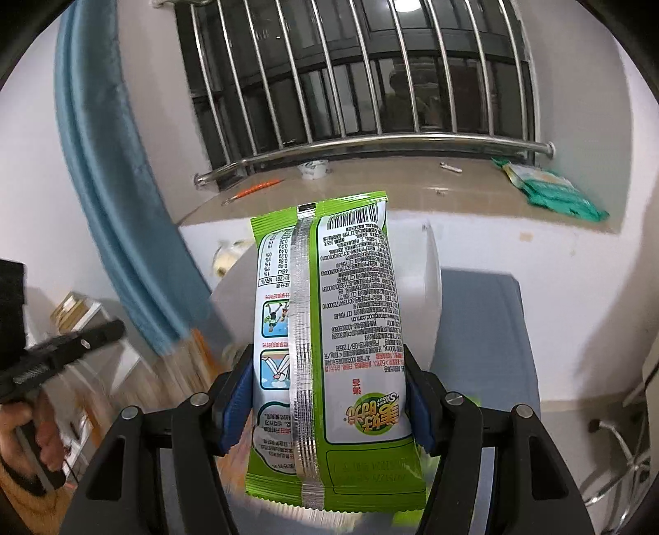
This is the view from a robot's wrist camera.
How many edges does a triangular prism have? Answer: Nine edges.
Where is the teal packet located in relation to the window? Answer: The teal packet is on the sill, in front of the barred window.
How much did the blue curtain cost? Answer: The price of the blue curtain cannot be determined from the photo.
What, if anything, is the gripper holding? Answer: A green and white snack packet.
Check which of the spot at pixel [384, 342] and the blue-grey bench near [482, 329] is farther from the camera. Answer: the blue-grey bench near [482, 329]
